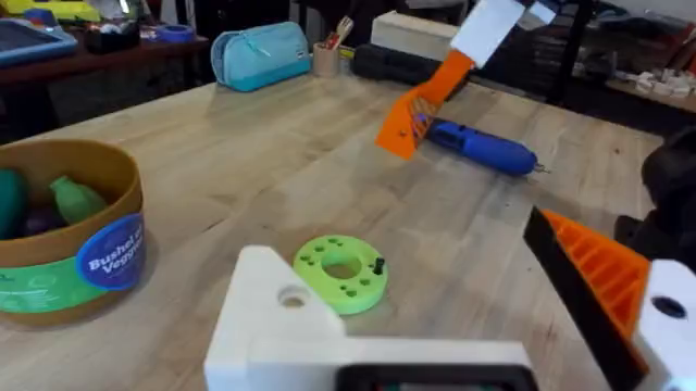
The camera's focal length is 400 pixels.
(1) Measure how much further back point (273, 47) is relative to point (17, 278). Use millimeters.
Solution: 465 millimetres
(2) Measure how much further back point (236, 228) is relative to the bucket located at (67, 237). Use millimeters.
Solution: 159 millimetres
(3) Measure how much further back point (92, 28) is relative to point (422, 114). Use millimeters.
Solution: 596 millimetres
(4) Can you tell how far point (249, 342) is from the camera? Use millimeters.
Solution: 73 millimetres
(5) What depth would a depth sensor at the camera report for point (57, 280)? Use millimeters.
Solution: 273 millimetres
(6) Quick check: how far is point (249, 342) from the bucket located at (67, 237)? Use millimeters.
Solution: 246 millimetres
